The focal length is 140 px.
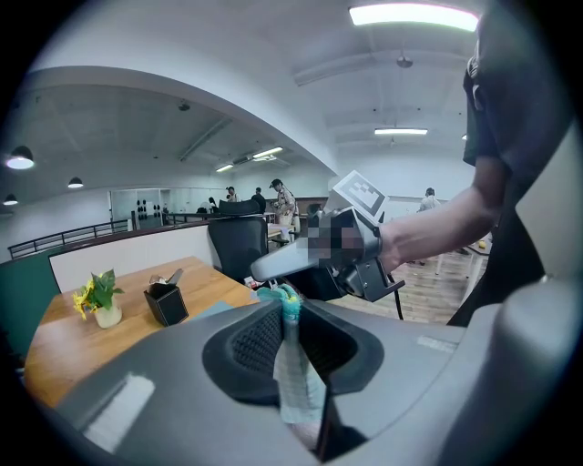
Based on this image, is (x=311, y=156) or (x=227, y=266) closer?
(x=227, y=266)

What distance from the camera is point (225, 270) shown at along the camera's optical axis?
39.25 inches

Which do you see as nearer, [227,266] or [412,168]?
[227,266]

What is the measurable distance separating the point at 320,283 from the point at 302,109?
10.026 feet

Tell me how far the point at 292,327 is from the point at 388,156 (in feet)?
15.898

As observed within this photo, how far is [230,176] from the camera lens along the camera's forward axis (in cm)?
554.9

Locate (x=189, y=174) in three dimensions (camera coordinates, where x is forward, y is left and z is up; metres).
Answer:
(4.857, 4.404, 2.449)

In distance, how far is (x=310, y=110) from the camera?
2308 millimetres

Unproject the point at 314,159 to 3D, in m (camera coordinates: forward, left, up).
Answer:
(2.871, -0.522, 1.613)

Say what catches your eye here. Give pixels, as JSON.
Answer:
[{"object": "zipper pouch", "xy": [294, 383]}]

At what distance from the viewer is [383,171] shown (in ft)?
11.254

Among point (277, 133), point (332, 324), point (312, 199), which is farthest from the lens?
point (312, 199)

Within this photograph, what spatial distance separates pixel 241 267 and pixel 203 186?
5.984m

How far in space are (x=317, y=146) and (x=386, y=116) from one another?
1.872 m

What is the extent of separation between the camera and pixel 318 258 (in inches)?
5.40

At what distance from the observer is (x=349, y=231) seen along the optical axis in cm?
14.7

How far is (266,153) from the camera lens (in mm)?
4318

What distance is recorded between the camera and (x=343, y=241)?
147 millimetres
